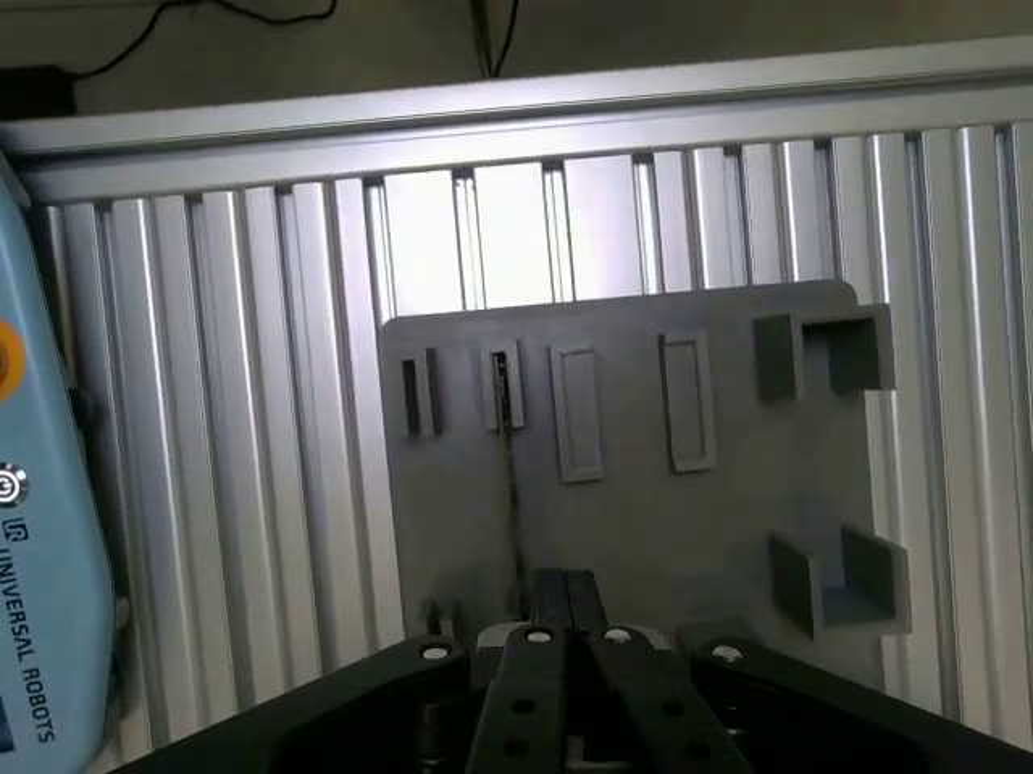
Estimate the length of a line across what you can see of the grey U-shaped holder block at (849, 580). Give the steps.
Actual span ~ 5.1 cm
Edge pixels: (772, 586), (908, 577)
Span in pixels = sqrt((908 - 772)**2 + (586 - 577)**2) = 136 px
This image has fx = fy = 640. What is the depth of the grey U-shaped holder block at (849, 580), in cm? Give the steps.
Depth = focal length * actual span / span in pixels = 640 * 5.1 / 136 = 24.0 cm
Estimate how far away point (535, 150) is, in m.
0.278
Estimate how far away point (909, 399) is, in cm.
28.2
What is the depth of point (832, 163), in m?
0.282
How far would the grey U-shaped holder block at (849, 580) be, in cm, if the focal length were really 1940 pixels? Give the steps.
Depth = focal length * actual span / span in pixels = 1940 * 5.1 / 136 = 72.8 cm
